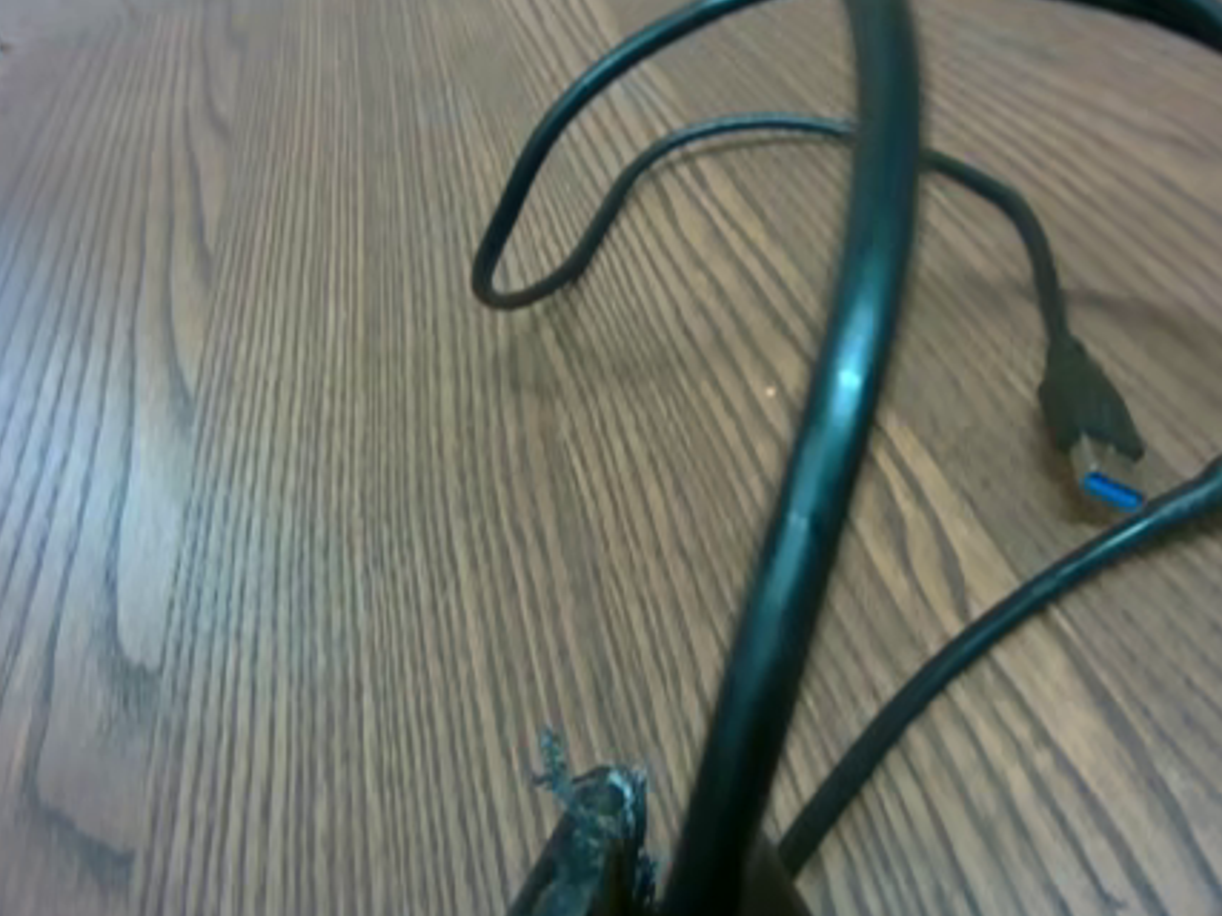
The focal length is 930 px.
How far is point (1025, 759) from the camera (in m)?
0.15
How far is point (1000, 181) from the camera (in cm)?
26.2
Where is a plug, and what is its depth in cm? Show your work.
Pixel: (1094, 430)
Edges: (1054, 448), (1126, 405)
Span in pixels = √((1126 - 1054)² + (448 - 405)²) = 84 px
Real span ≈ 1.8 cm
Distance from the camera = focal length × real span / span in pixels = 930 × 1.8 / 84 = 19.9 cm
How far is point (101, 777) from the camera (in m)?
0.17
